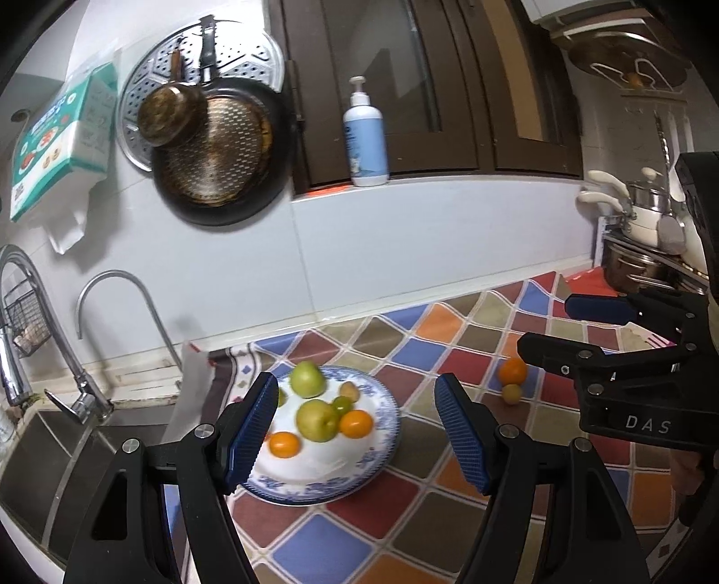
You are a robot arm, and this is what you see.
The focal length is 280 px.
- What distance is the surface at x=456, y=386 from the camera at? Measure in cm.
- Around 10.0 cm.
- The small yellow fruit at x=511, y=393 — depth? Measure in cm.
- I'd say 27.9 cm.
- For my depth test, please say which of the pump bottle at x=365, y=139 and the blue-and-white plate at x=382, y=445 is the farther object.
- The pump bottle lies farther out.
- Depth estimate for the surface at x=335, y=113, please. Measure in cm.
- I'd say 38.9 cm.
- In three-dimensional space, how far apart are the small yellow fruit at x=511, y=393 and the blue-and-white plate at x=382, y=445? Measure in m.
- I'd say 0.163 m.
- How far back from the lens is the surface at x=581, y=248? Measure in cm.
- Estimated at 52.2 cm.
